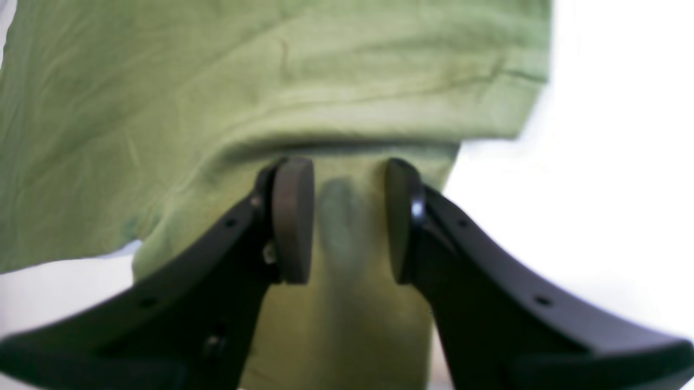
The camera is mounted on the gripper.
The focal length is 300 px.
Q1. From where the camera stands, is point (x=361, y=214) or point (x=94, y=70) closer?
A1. Measured from the camera, the closer of point (x=361, y=214) and point (x=94, y=70) is point (x=361, y=214).

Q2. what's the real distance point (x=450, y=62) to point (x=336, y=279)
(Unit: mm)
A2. The segment joining point (x=450, y=62) and point (x=336, y=279) has a length of 92 millimetres.

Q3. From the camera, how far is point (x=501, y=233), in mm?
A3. Point (x=501, y=233) sits 105 millimetres from the camera.

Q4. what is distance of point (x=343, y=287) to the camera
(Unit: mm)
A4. From the viewpoint of this photo, point (x=343, y=287) is 112 millimetres away.

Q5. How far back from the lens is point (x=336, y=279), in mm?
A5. Point (x=336, y=279) lies at roughly 113 millimetres from the camera.

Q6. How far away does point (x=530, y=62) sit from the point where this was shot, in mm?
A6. The distance from the camera to point (x=530, y=62) comes out to 100 millimetres.

